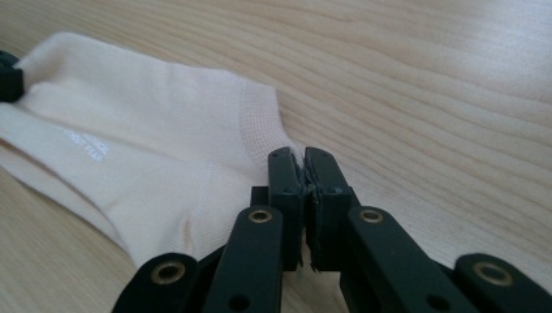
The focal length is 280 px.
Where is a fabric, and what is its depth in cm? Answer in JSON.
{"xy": [141, 136], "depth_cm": 12.7}
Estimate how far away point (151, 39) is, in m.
0.182
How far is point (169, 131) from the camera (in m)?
0.123
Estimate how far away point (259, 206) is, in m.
0.074
